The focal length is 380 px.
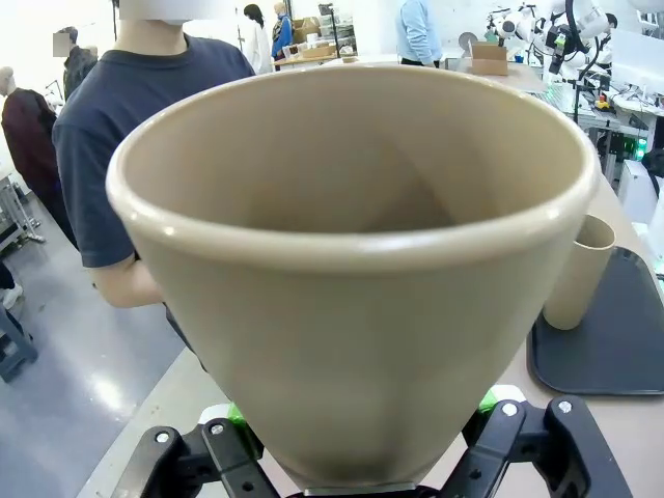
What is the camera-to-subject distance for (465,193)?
0.318ft

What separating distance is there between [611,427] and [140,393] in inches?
68.24

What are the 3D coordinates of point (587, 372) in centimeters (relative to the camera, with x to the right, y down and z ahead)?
(34.6, 16.6, 41.0)

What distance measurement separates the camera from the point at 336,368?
5.2cm

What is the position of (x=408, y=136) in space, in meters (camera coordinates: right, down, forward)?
(0.020, -0.032, 0.098)

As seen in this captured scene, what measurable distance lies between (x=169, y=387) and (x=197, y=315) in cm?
169.9

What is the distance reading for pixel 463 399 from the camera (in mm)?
66

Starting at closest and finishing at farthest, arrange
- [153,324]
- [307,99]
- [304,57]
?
[307,99], [153,324], [304,57]

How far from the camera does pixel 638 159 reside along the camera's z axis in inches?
69.78

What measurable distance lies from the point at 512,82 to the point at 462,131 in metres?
2.312

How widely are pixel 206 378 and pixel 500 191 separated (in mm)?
1636

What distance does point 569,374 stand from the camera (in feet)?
1.370

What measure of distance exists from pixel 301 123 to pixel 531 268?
7.3 centimetres

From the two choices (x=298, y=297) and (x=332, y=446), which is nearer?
(x=298, y=297)

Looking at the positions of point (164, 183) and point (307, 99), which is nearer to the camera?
point (164, 183)

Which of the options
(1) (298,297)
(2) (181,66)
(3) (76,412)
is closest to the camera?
(1) (298,297)

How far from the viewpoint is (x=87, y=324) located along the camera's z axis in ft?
6.175

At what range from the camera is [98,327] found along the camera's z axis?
6.069 ft

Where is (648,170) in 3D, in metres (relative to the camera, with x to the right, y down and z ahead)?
(1.894, -0.489, 1.642)

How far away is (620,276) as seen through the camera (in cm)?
53.6

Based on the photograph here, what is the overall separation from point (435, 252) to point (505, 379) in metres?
0.481

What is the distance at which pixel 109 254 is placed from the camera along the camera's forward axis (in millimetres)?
465

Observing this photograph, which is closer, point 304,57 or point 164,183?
point 164,183
